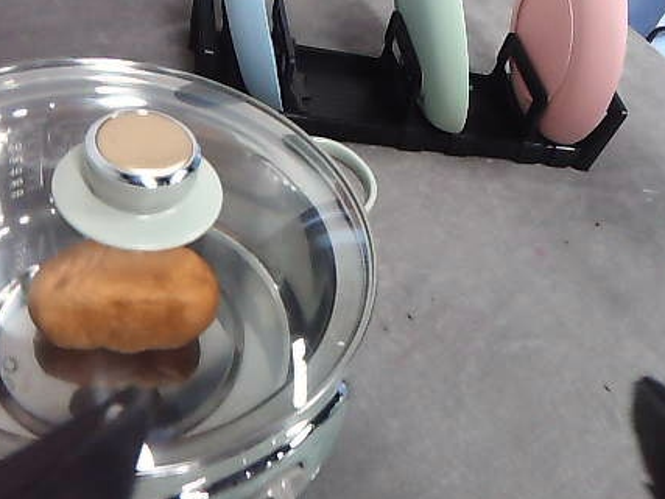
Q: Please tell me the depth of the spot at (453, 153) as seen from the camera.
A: Approximately 67.8 cm.
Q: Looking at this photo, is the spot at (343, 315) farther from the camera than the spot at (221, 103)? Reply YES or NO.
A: NO
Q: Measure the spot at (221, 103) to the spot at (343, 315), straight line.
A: ~15.4 cm
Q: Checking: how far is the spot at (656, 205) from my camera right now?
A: About 71.7 cm.
